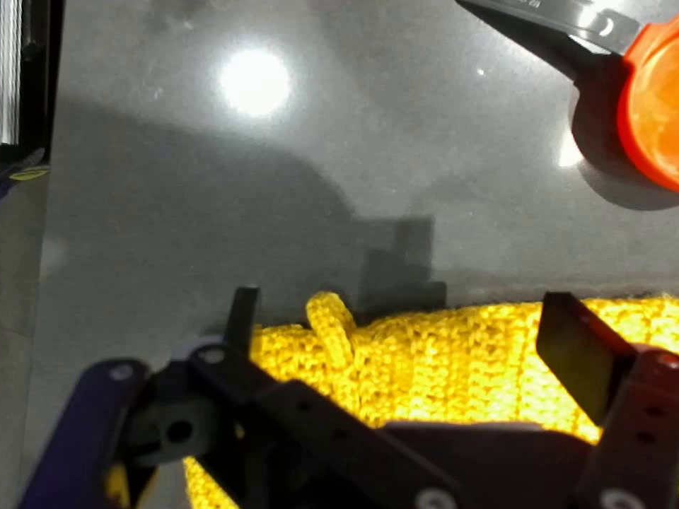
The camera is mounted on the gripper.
The z-distance from the camera to the spot at pixel column 39, row 208 is 47.4 inches.
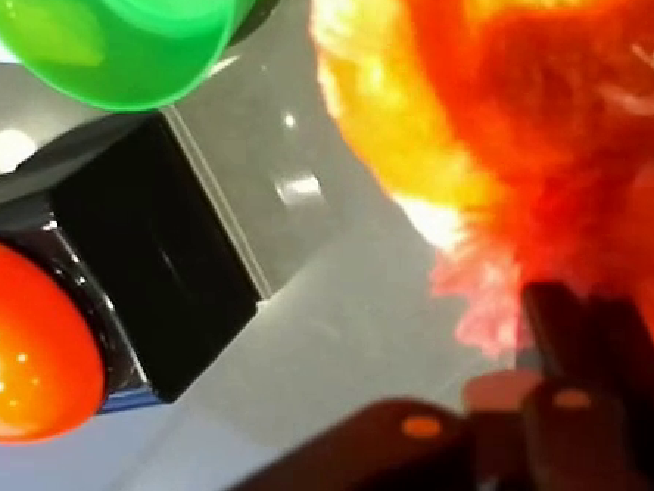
The z-distance from the camera to the button at column 21, row 328 is 15.5 inches.
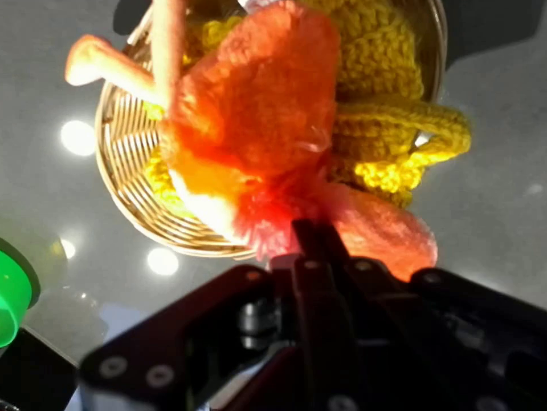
The z-distance from the camera to the spot at pixel column 251, row 78 is 6.4 inches.
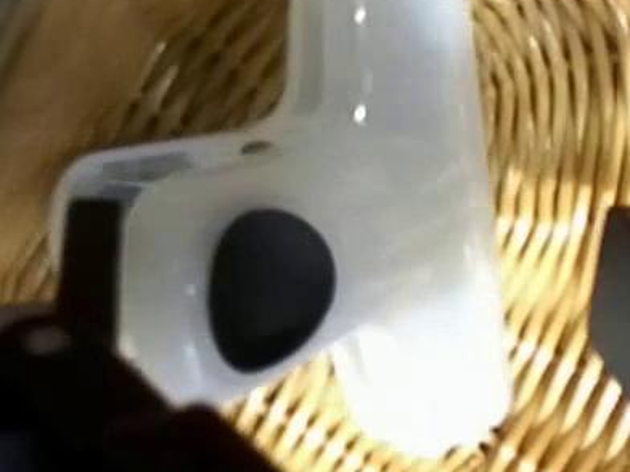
The z-distance from the camera to the spot at pixel column 277, row 222 is 6.2 inches.
